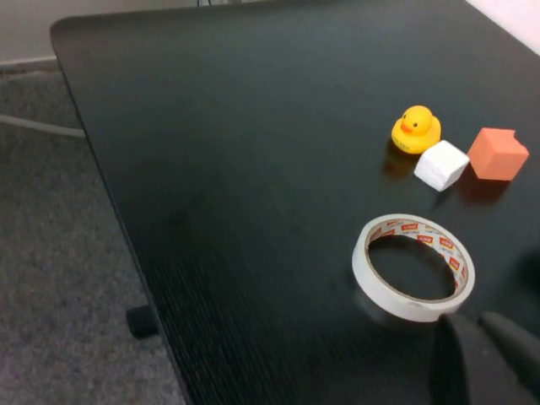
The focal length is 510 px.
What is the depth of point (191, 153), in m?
0.408
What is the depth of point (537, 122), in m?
0.502
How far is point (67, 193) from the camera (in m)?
1.133
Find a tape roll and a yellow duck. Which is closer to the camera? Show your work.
Tape roll: at (411, 308), depth ≈ 32.6 cm
Yellow duck: at (417, 131), depth ≈ 43.1 cm
Compare the depths: 32.6 < 43.1
Answer: tape roll
